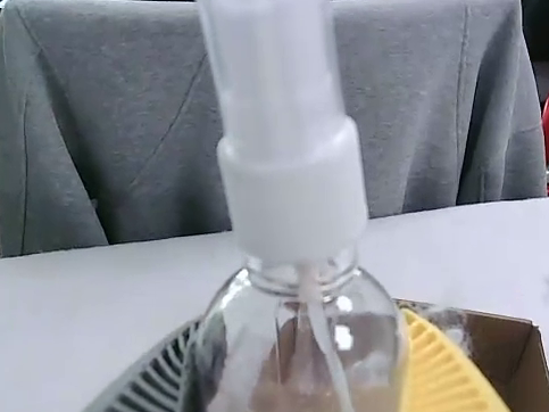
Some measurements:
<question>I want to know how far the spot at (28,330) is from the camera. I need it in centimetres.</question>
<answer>39.2 centimetres</answer>
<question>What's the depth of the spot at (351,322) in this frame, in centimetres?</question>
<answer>9.2 centimetres</answer>
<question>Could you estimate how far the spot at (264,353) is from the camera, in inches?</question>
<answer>3.6 inches</answer>
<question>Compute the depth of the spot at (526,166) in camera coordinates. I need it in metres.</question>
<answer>0.604 metres</answer>
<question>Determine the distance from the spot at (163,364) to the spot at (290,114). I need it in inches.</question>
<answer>2.2 inches</answer>
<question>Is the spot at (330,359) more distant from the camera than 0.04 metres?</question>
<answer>yes</answer>
